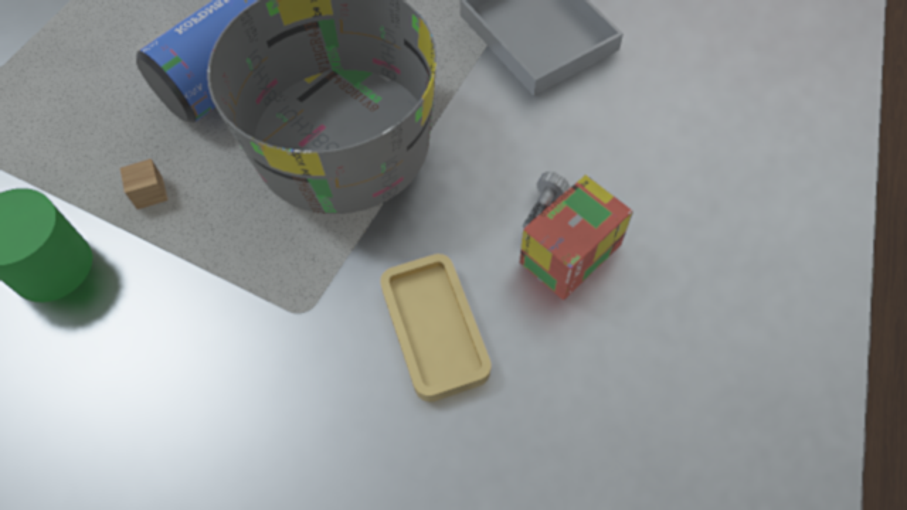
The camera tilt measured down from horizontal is 61°.
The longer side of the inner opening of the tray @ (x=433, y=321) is 86 mm.
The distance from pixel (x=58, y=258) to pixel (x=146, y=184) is 81 mm.
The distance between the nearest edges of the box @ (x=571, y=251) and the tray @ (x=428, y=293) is 47 mm.
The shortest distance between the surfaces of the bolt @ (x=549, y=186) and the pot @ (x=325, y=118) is 88 mm.
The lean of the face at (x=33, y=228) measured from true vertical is 90°.
